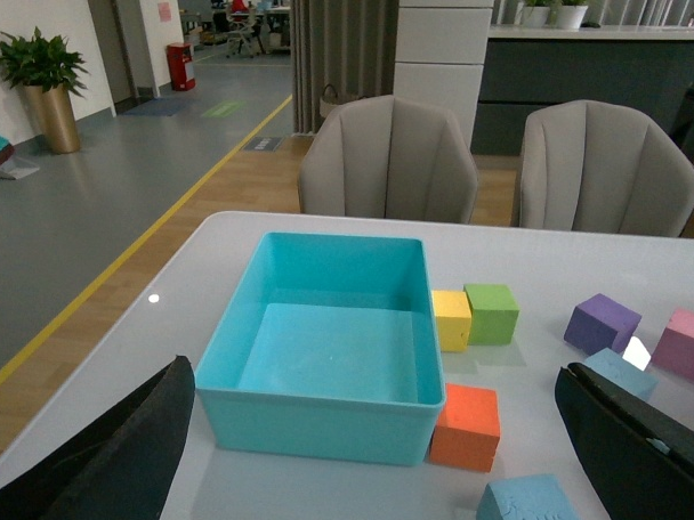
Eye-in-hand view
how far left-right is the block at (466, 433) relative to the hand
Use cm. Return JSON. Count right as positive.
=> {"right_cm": 12.1}
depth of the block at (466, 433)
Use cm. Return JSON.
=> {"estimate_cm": 43.2}
